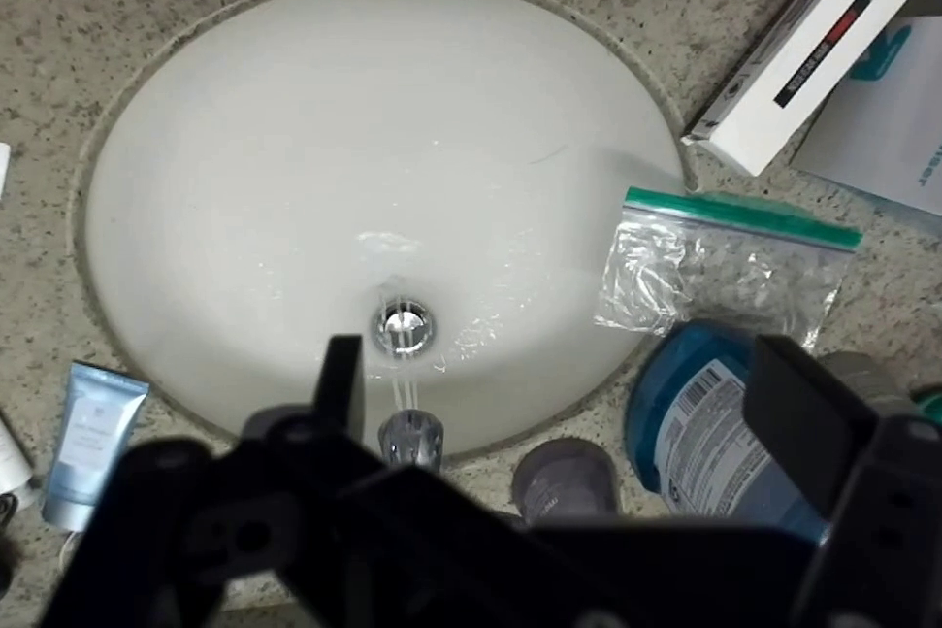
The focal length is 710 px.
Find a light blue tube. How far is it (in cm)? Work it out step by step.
Location: (105, 396)
Endpoints: (60, 527), (112, 371)
Size in the image = sqrt((112 - 60)^2 + (527 - 371)^2) = 164 px
True size ≈ 11.8 cm
Distance from the camera = focal length * true size / size in the image = 710 * 11.8 / 164 = 51.1 cm
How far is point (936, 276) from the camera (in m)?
0.516
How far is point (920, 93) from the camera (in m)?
0.397
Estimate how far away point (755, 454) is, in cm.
38.4
